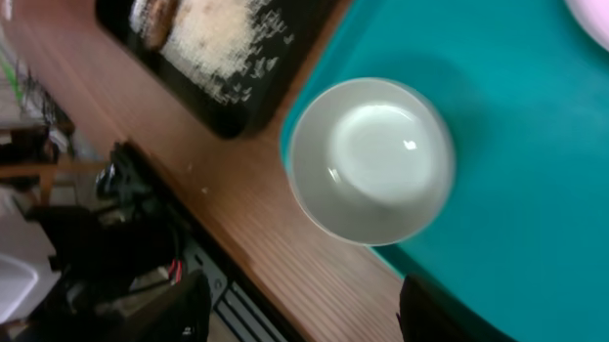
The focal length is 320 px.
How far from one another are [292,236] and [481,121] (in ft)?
0.639

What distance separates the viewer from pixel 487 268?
23.8 centimetres

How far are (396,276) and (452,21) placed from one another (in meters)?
0.206

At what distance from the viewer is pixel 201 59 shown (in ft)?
1.152

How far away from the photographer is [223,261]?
0.358 metres

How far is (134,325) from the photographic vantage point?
0.061m

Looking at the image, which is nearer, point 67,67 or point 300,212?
point 300,212

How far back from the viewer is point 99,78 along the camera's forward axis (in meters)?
0.452

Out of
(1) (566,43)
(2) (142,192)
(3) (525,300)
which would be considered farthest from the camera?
(2) (142,192)

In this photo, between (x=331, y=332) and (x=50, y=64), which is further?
(x=50, y=64)

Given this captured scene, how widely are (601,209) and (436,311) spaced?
0.691 ft

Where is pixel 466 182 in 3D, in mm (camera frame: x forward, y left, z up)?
(239, -123, -8)

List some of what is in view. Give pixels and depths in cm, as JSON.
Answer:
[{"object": "small white bowl", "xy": [371, 157], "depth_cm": 26.8}]

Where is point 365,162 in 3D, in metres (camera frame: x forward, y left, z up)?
(0.271, -0.052, 0.007)

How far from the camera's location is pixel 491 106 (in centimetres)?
22.7

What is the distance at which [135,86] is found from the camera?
41.5 cm

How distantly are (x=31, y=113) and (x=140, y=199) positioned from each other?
94.60 inches

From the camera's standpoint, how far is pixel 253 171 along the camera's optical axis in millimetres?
335
